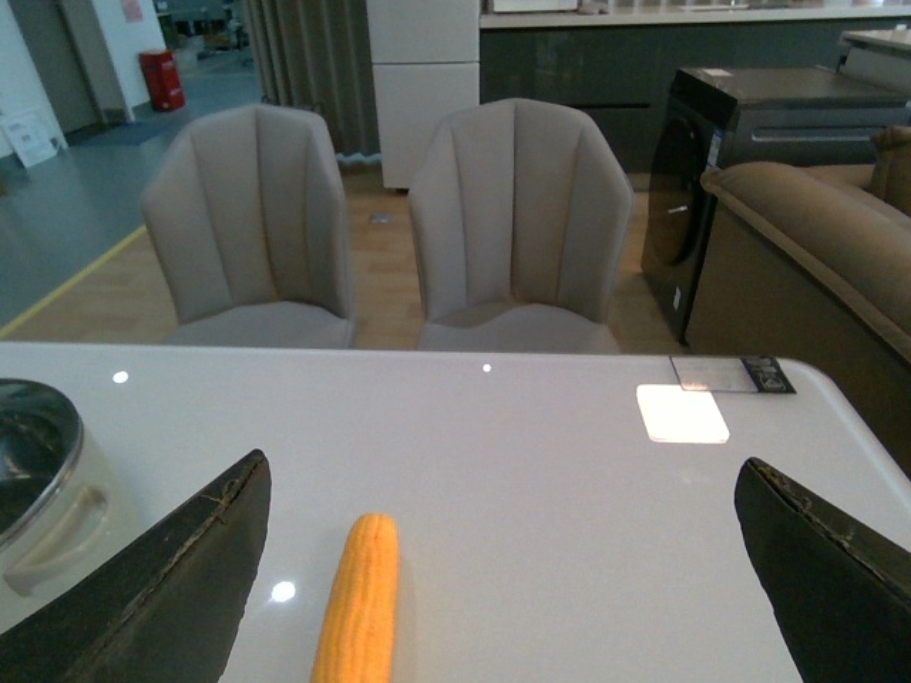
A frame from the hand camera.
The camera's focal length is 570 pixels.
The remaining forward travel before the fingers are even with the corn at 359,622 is 16 cm.
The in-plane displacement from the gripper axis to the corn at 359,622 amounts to 7 cm left and 27 cm down.
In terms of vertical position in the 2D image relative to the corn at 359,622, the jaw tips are further up.
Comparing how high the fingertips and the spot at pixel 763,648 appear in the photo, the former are higher.
